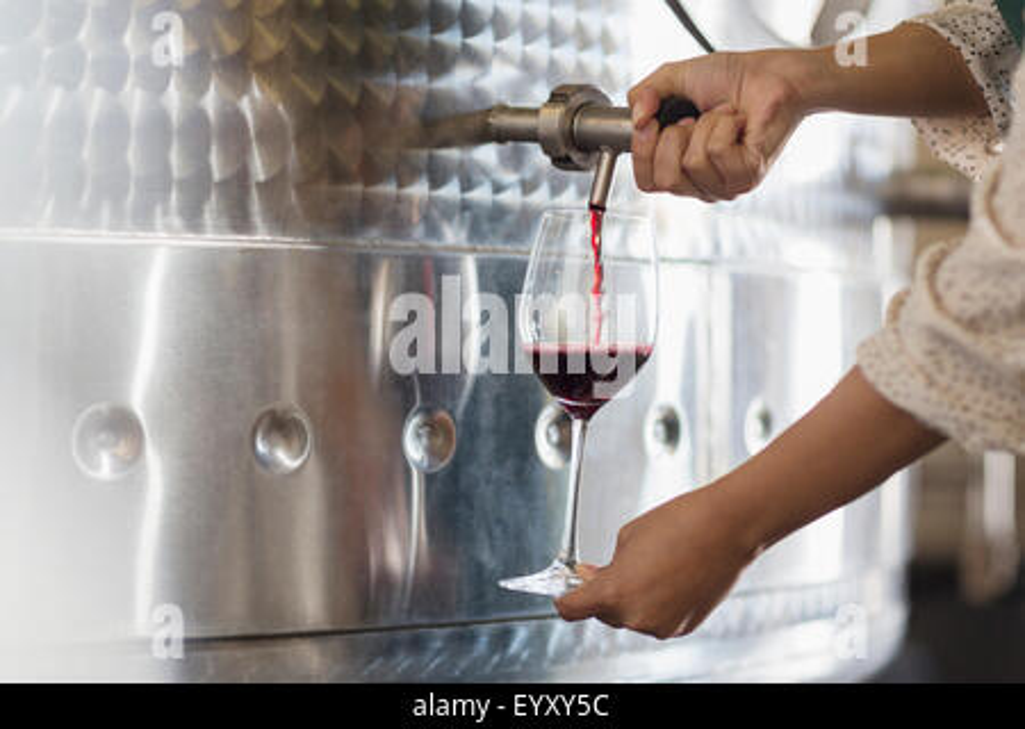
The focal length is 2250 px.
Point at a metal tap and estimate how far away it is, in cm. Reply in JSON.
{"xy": [561, 130], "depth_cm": 134.6}
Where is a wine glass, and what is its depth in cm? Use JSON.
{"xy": [586, 338], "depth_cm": 127.1}
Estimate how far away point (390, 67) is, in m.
1.321
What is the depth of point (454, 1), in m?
1.348
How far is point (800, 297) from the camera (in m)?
1.586
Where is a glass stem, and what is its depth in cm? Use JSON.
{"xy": [575, 495], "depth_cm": 128.4}
